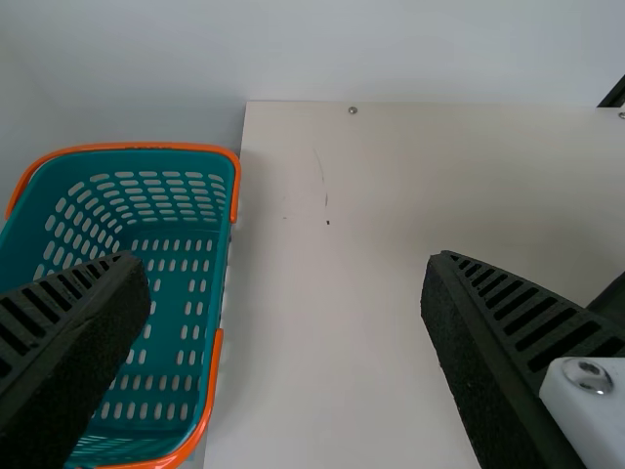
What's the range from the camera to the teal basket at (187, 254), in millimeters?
635 mm
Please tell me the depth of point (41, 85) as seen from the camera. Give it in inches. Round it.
23 in
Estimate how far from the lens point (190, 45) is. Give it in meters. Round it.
0.53 m
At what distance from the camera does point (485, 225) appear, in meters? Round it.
0.51 m
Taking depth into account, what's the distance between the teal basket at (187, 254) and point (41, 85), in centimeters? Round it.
34 cm
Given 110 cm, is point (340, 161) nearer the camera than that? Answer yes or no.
Yes
